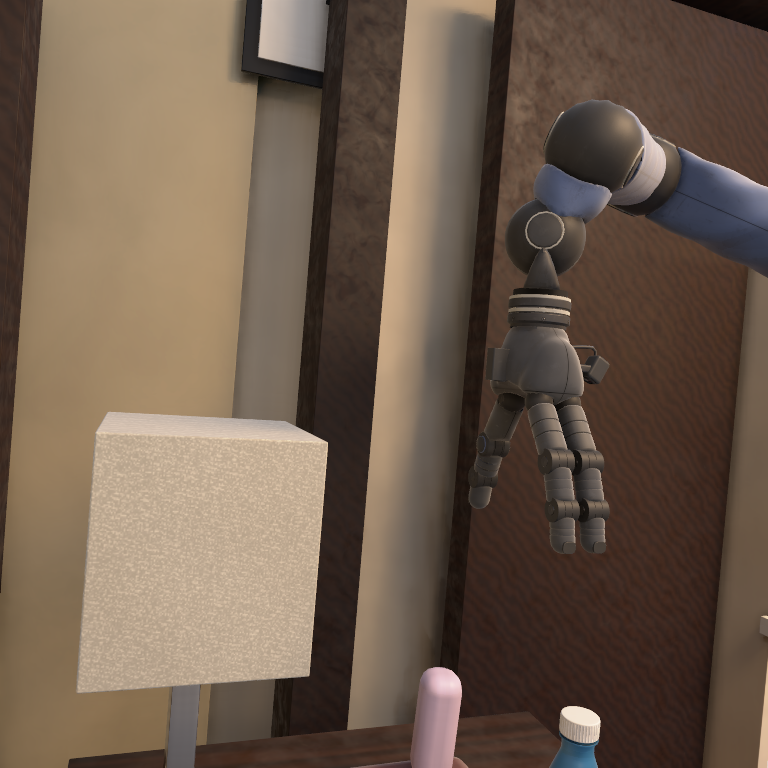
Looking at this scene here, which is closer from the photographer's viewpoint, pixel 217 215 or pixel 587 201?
pixel 587 201

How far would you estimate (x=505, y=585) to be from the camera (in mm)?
1504

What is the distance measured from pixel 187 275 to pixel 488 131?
73.2 cm

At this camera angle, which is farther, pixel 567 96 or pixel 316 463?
pixel 567 96

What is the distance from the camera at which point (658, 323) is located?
1609mm

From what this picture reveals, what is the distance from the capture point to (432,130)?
1.632 metres

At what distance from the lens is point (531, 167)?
1477 millimetres

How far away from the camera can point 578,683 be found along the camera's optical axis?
158.1cm

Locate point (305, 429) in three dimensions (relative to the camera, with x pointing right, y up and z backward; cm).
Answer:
(-15.8, -9.2, -137.2)

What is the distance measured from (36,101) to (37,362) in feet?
1.643

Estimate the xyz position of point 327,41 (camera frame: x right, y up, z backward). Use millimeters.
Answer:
(-119, 721, -1434)

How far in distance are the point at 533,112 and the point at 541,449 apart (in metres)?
1.105

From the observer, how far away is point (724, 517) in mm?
1704

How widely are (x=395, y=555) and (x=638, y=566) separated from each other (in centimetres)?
57.9

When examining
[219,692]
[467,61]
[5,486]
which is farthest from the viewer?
[467,61]

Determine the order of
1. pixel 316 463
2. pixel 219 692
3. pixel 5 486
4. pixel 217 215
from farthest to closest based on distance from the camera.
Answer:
pixel 219 692 → pixel 217 215 → pixel 5 486 → pixel 316 463

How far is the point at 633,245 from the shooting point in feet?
5.168

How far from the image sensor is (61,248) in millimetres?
1333

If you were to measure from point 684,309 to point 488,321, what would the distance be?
527mm

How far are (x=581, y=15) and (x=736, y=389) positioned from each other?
0.958 metres

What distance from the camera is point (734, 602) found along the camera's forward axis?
5.450 ft

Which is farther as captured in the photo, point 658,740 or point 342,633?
point 658,740

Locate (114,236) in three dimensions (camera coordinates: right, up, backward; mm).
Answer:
(-540, 295, -1364)
